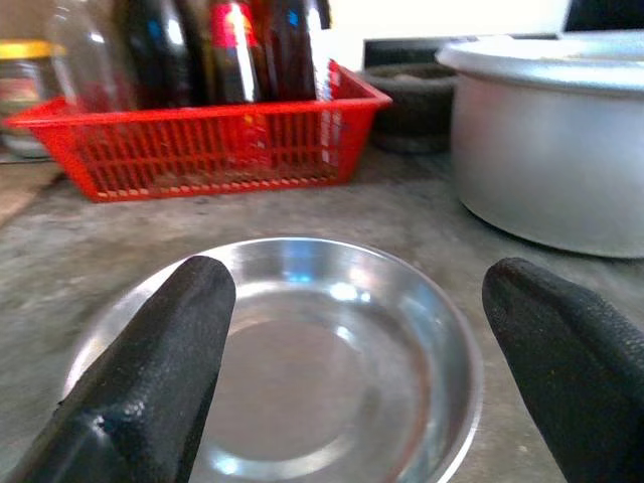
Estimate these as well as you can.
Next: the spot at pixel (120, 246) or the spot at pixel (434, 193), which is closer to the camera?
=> the spot at pixel (120, 246)
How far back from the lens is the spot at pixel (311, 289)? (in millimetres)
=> 243 mm
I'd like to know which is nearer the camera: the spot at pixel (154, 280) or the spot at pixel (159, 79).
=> the spot at pixel (154, 280)
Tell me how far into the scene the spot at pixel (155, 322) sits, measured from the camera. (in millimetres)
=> 69 mm
